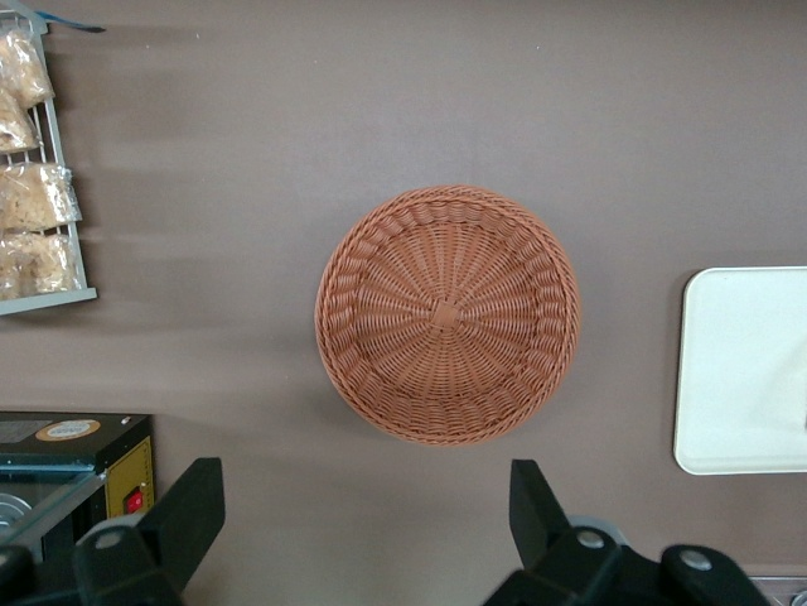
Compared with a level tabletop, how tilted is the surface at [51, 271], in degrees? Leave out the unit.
6
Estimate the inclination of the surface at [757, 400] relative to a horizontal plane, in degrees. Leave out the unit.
1
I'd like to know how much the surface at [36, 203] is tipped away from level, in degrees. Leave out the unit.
4
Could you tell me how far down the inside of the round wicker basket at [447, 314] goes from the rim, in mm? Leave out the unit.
47
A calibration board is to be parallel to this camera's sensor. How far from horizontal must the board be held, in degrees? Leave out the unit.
8
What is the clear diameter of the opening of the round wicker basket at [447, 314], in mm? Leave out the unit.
274
